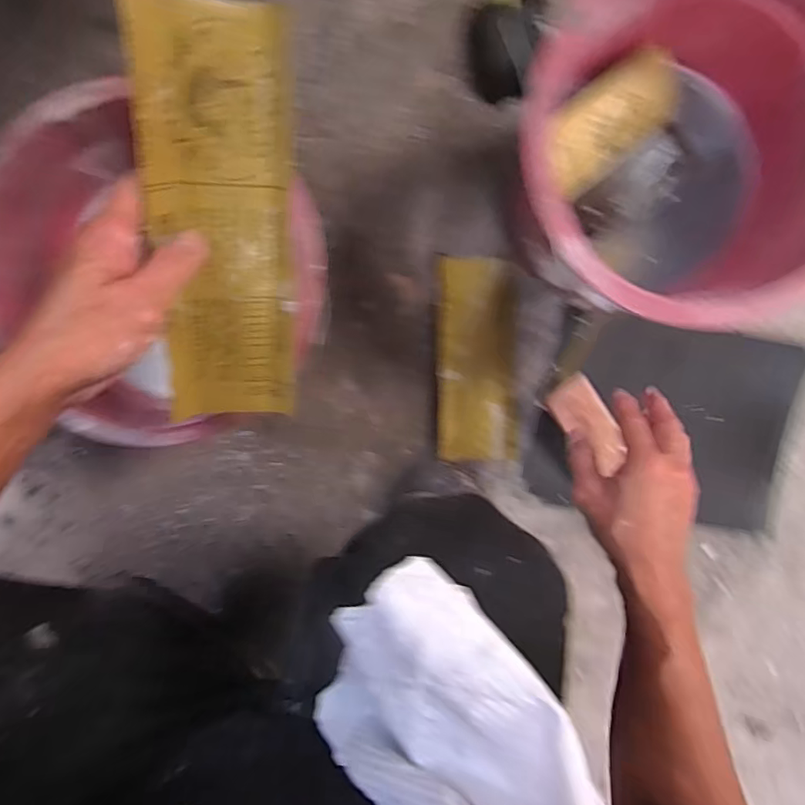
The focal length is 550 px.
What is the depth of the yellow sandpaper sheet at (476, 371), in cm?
63.6
